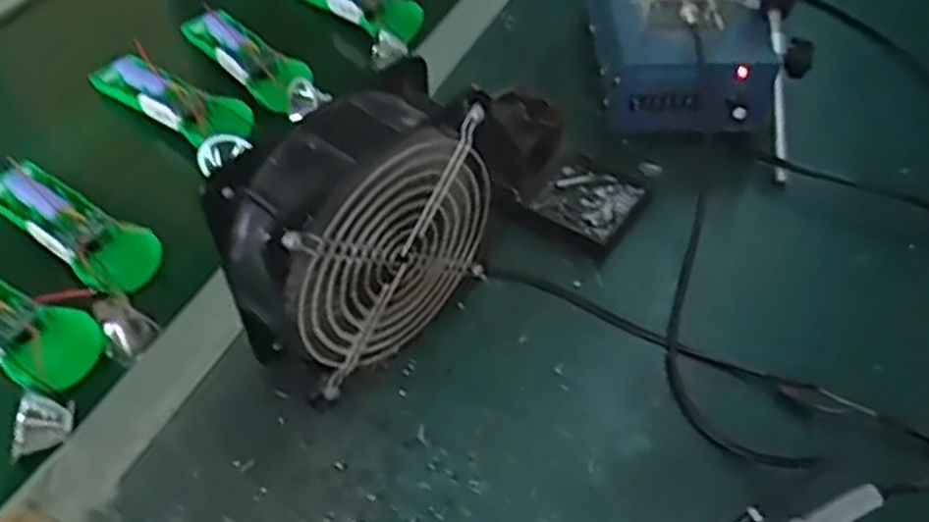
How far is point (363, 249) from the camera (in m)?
0.398
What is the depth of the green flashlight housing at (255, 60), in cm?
61.6
